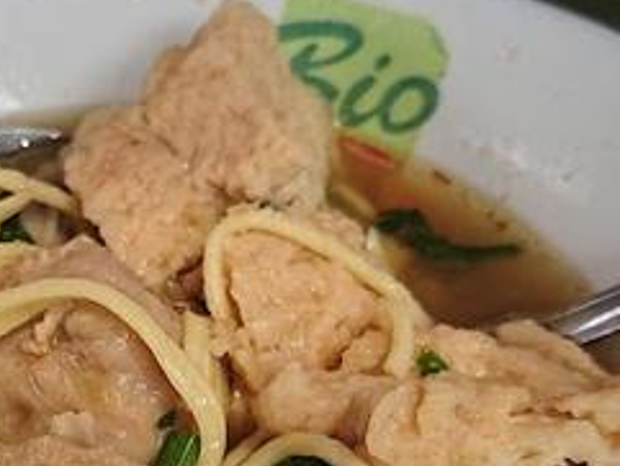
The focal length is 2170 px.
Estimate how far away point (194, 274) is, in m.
0.329
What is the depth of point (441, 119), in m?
0.341
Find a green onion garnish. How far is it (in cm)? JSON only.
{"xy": [436, 240], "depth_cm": 34.0}
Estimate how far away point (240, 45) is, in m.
0.334
